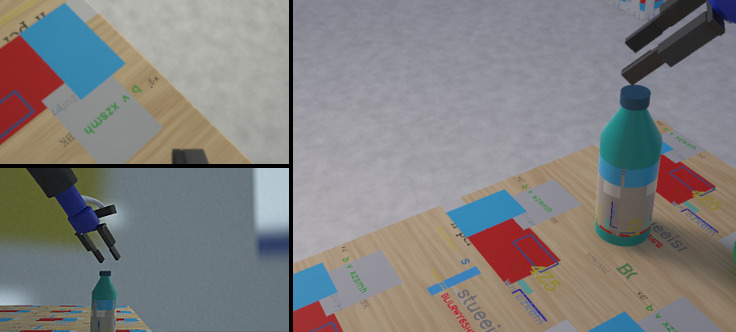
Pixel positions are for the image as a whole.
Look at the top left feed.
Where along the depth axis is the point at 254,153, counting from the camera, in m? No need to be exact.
1.31 m
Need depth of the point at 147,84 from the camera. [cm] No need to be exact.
36 cm
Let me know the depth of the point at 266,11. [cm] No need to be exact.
155 cm
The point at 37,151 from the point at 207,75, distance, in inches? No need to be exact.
44 in
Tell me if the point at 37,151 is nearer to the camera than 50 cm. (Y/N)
Y
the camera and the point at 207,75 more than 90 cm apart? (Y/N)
Y
